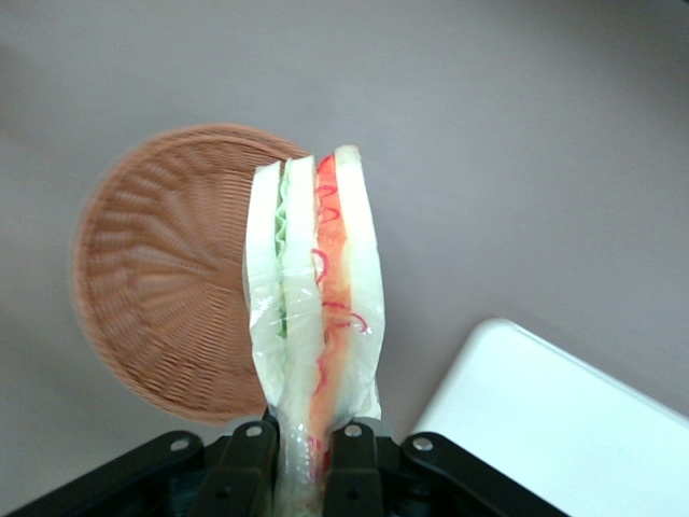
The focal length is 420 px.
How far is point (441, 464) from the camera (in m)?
0.101
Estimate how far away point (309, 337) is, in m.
0.129
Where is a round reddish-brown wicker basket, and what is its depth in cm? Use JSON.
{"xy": [158, 250], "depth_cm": 43.9}
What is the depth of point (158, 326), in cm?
44.6
